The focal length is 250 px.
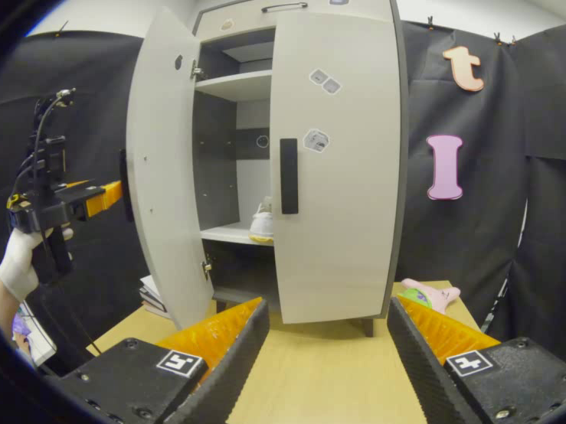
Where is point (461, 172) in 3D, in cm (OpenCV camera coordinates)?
(76.0, -19.5, 84.4)

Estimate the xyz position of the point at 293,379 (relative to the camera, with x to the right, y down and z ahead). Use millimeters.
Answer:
(4, 461, 469)

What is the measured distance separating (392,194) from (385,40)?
0.385 metres

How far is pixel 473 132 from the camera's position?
2.539 ft

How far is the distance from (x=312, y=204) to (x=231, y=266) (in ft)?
1.535

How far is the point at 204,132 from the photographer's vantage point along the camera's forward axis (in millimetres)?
624

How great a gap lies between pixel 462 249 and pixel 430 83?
89.2cm

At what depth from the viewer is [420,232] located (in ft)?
3.191

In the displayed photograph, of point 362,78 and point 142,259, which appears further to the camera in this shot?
point 142,259

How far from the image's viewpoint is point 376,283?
20.82 inches

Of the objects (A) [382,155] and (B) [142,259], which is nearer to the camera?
(A) [382,155]

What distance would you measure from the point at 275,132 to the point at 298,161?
0.262 ft

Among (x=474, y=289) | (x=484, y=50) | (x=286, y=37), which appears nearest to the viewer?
(x=286, y=37)

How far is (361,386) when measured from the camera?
416 mm

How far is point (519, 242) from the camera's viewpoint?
77.6 centimetres

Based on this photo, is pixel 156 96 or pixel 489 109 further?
pixel 489 109

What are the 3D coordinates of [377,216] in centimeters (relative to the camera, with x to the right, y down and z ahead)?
(19.5, 1.1, 48.0)

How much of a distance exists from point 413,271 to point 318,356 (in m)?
0.723

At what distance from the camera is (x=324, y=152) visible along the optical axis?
451 mm

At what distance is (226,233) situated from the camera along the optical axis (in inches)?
26.24

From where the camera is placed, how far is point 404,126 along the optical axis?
0.420 meters

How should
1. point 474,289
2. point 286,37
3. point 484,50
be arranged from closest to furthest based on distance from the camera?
point 286,37 → point 484,50 → point 474,289

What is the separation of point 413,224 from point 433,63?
34.31 inches
